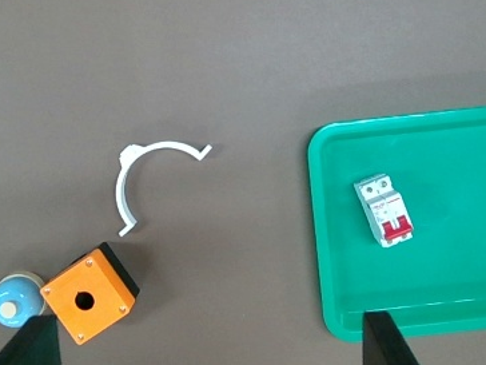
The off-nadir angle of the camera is 9 degrees.
